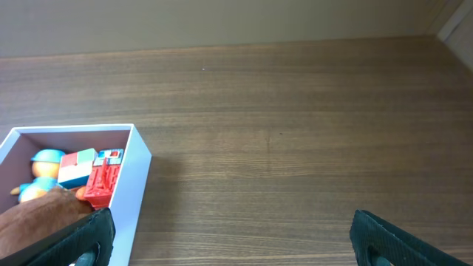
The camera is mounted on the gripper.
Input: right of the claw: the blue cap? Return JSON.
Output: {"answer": false}
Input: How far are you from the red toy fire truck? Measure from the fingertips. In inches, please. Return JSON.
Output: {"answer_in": 12.4}
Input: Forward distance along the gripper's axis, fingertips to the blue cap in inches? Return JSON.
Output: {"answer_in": 10.2}
